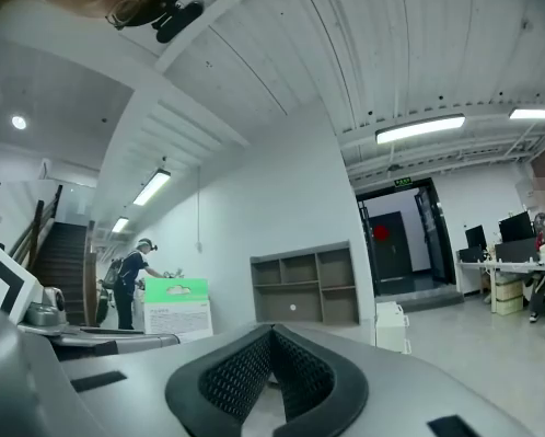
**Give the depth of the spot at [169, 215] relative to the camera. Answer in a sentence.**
The spot at [169, 215] sits about 2.72 m away.

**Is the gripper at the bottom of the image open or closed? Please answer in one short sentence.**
The gripper's fingers meet at their tips but are spread apart nearer the camera, so it appears to be closed at the tips.

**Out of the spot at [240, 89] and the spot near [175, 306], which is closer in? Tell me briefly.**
The spot near [175, 306], by the look of it.

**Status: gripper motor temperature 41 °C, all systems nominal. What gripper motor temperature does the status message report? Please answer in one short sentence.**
The reported gripper motor temperature is 41 °C.

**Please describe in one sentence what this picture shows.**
The picture shows a wide-angle view of a white-walled indoor workspace, with dark gripper fingers in the foreground, a person wearing a backpack on the left, a staircase, an empty shelf unit, an open doorway and desks with monitors on the right.

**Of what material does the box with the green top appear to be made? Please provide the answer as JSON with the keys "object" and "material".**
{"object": "box with green top", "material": "cardboard"}

